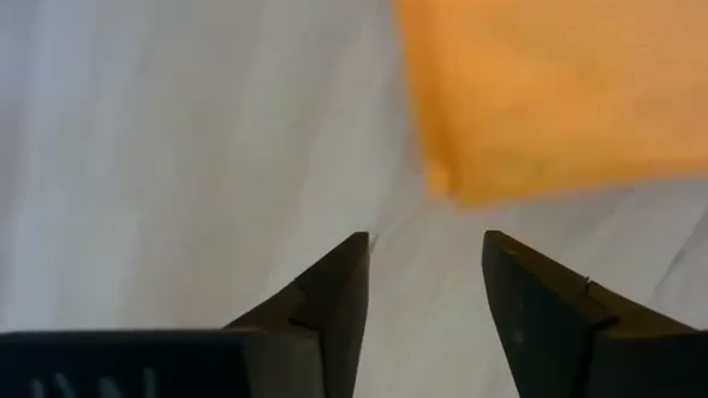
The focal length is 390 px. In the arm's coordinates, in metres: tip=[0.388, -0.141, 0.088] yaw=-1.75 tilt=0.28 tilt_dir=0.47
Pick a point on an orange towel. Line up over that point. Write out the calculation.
Orange towel: pixel (589, 66)
Where the gripper would land: (439, 202)
Gap right in the image ≈ 0.066 m
Gap up in the image ≈ 0.063 m
Image right, in the arm's axes = (cos(yaw), sin(yaw)) = (cos(-1.75), sin(-1.75)) = (-0.178, -0.984)
Image up, in the arm's axes = (-sin(yaw), cos(yaw)) = (0.984, -0.178)
Move = gap right × image right + gap up × image up = 0.066 × (-0.178, -0.984) + 0.063 × (0.984, -0.178) = (0.050, -0.076) m
Goal = tip + move = (0.388, -0.141) + (0.050, -0.076) = (0.438, -0.217) m
Distance to move = √(0.050² + (-0.076)²) = 0.091 m
Lined up already (within 0.02 m)? 0.091 ≥ 0.02, so no
